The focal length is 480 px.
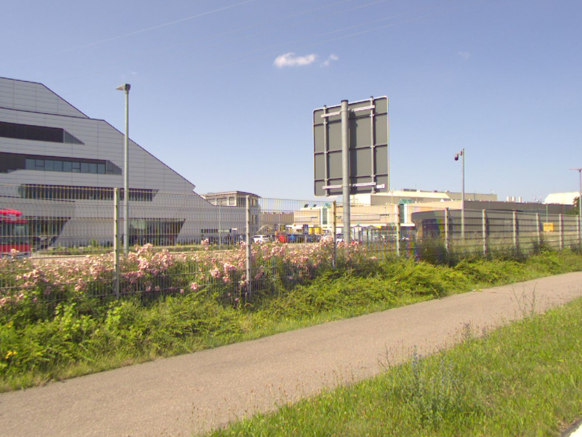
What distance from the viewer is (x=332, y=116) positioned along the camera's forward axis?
12.9m

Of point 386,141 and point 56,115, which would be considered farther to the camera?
point 56,115

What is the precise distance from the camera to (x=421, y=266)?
433 inches

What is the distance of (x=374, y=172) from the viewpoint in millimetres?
12113

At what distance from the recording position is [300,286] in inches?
346

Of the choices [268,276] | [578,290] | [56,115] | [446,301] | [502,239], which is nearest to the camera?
[268,276]

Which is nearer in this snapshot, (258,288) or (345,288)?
(258,288)

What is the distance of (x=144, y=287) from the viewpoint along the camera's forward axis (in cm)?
683

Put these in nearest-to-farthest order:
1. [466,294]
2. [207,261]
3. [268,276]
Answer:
[207,261] < [268,276] < [466,294]

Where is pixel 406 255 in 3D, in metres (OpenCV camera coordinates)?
(2.84, 0.89, 12.38)

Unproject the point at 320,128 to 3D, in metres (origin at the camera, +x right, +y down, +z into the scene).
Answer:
(0.78, -2.33, 13.07)

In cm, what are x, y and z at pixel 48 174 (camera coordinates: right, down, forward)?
(-3446, -605, 6428)

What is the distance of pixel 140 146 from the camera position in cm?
7309

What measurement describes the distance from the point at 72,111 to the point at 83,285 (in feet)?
232

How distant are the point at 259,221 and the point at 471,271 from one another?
7543 millimetres

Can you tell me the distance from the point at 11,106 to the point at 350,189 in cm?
6625

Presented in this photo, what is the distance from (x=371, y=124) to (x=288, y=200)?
428cm

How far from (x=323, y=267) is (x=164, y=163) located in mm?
69917

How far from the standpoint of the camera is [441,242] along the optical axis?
1358 centimetres

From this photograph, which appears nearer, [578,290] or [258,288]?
[258,288]

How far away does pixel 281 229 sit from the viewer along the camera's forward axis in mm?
8838

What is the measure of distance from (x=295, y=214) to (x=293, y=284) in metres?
1.27

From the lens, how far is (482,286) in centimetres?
1252
